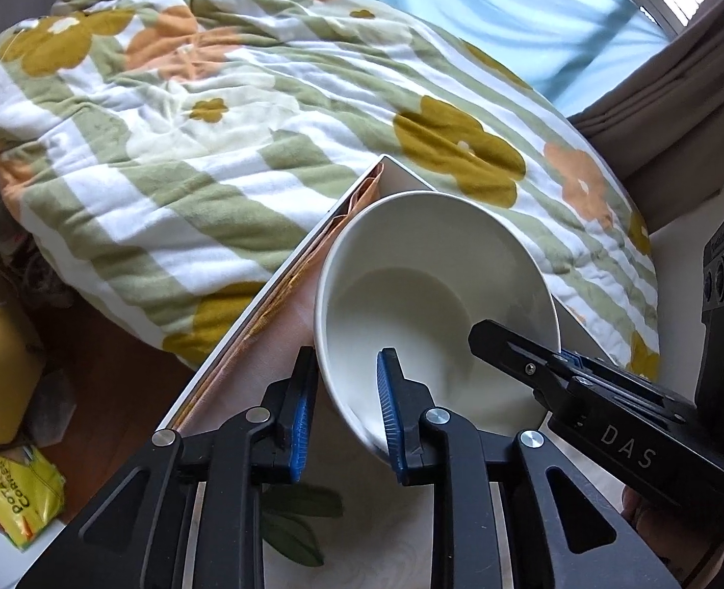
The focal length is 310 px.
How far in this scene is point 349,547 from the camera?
0.378 feet

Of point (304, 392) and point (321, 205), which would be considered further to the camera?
point (321, 205)

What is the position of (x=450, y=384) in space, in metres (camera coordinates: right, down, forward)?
(0.046, 0.047, 0.154)

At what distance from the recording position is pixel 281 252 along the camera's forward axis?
1.111 ft

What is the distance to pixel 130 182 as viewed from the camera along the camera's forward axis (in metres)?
0.30

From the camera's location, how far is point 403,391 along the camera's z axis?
0.09 m

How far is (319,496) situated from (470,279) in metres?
0.13

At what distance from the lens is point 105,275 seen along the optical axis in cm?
29.5

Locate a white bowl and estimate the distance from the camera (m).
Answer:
(430, 281), 0.157 m

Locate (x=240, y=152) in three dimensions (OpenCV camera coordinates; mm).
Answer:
(-154, -179, 350)

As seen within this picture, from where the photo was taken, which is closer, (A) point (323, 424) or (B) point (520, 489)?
(B) point (520, 489)

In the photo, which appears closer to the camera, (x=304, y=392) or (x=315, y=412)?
(x=304, y=392)

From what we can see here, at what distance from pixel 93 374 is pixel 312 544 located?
0.84 m

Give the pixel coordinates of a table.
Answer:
[374,567]

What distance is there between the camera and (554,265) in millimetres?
483

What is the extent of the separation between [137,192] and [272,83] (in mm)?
283

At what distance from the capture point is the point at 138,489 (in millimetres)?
49

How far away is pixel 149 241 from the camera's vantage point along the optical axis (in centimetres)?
29.6

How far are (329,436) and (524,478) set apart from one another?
94 millimetres

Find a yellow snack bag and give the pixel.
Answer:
[17, 496]
